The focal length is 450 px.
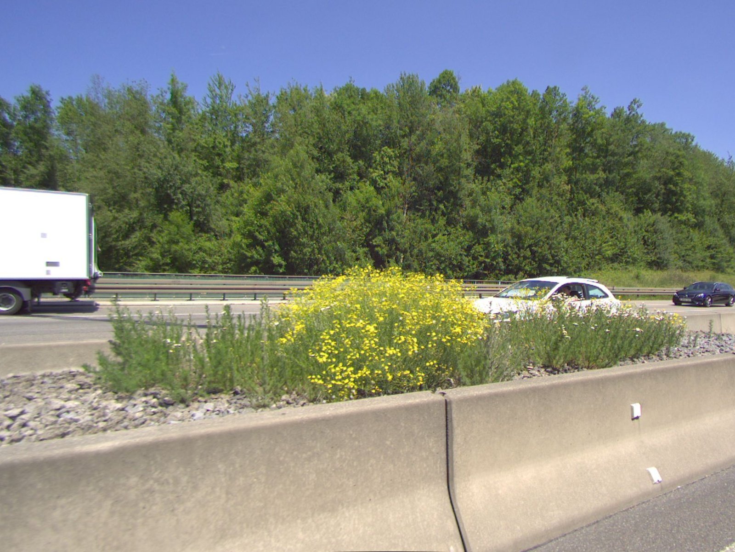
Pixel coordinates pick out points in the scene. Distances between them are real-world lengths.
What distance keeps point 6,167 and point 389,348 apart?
6996 centimetres

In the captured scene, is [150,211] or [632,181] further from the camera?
[632,181]

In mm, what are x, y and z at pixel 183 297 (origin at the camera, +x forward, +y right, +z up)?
(19411, -7699, -861)

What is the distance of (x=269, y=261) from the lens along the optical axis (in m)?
28.8

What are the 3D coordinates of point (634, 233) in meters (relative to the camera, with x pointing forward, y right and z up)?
(47.68, 29.06, 4.42)

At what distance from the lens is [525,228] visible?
37970mm

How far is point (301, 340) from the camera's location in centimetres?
338

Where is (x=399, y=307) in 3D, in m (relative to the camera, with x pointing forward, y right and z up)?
(3.57, 0.26, -0.24)

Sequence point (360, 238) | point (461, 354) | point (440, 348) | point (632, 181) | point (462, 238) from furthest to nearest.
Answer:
point (632, 181) > point (360, 238) > point (462, 238) > point (461, 354) > point (440, 348)

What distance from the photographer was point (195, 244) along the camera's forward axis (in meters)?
33.8

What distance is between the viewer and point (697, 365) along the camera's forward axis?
3.68 m

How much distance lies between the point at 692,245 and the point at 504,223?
103 feet

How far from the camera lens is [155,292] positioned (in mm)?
19628

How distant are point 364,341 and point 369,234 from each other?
129ft

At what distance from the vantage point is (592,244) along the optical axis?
42.5 metres

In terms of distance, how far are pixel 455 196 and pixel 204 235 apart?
23404 millimetres

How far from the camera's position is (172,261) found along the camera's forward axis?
114 ft

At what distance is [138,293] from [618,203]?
48.6 m

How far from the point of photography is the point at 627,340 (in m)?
3.94

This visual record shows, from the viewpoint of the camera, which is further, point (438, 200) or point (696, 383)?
point (438, 200)

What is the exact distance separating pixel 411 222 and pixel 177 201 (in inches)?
759

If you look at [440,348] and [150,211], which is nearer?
[440,348]

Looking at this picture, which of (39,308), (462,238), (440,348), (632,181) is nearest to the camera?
(440,348)
